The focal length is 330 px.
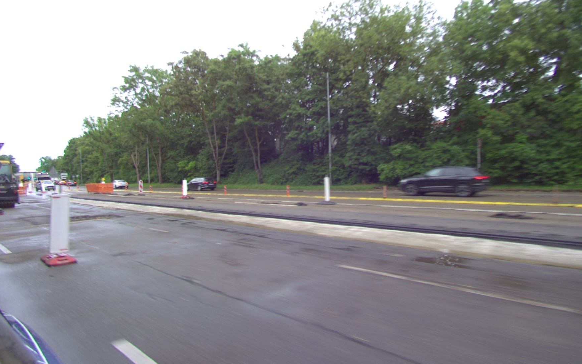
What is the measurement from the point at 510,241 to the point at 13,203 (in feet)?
85.4

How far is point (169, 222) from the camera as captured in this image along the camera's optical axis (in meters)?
12.6

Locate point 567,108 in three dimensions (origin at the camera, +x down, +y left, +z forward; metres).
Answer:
(-4.33, -16.86, 19.89)

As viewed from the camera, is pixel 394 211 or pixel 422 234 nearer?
pixel 422 234

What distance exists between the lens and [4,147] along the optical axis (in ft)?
53.5

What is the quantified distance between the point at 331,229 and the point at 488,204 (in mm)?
8545

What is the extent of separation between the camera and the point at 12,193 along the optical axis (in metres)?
20.4

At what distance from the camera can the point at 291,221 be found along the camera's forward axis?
37.4 feet

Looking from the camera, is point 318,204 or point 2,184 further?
point 2,184

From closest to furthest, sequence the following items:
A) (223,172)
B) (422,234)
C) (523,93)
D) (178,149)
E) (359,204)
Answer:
(422,234) → (359,204) → (523,93) → (223,172) → (178,149)

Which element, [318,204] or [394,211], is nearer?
[394,211]

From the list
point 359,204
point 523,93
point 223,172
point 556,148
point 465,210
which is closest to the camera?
point 465,210

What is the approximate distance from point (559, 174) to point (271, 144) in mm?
31684

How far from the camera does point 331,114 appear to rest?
2973cm

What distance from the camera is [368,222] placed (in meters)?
10.0

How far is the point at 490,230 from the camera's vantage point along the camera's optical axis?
787 cm

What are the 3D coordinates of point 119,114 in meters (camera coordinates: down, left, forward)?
(-9.85, 25.62, 50.06)

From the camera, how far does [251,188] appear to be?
35.3m

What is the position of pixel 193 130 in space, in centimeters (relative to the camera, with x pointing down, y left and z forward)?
(-732, 1415, 4866)

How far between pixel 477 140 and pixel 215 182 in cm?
2499

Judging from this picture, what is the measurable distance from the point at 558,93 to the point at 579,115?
6558 millimetres

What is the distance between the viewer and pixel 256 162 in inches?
1465

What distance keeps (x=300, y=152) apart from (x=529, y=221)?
2987cm
